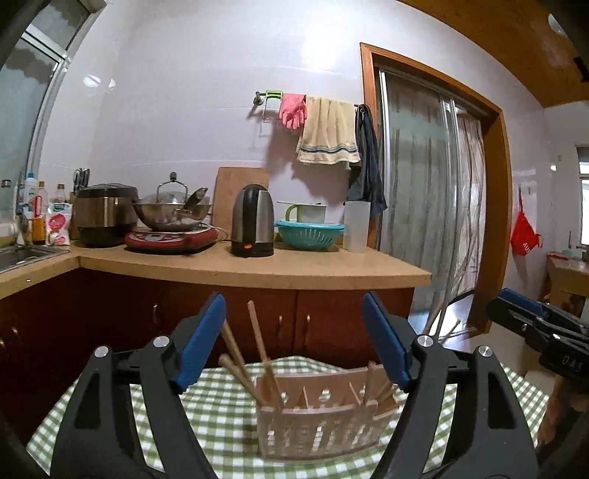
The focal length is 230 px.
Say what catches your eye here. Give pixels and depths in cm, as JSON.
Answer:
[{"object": "slotted plastic basket", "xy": [316, 429], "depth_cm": 19.0}, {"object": "green checked tablecloth", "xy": [220, 409], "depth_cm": 30.0}]

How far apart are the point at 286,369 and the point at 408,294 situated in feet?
1.359

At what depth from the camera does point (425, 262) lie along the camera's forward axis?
150.0cm

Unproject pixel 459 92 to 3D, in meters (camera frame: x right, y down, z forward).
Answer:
(1.330, -1.173, 1.170)

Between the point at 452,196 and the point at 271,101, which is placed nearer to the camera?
the point at 271,101

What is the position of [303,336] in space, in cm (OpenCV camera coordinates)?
(2.5, 27.3, 59.1)

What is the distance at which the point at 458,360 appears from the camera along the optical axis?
0.063 m

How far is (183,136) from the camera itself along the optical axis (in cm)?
101.0

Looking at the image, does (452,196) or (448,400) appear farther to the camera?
(452,196)

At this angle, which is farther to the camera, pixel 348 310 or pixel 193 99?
pixel 193 99

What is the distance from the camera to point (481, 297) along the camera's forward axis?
1.522 meters

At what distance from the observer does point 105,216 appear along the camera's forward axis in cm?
61.9

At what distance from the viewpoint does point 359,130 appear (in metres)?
1.019

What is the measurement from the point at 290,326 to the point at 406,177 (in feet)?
4.410

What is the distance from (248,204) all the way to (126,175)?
90.8 centimetres

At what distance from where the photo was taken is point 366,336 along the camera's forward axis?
615mm

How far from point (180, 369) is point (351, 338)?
63.8cm

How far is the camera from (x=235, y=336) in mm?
570
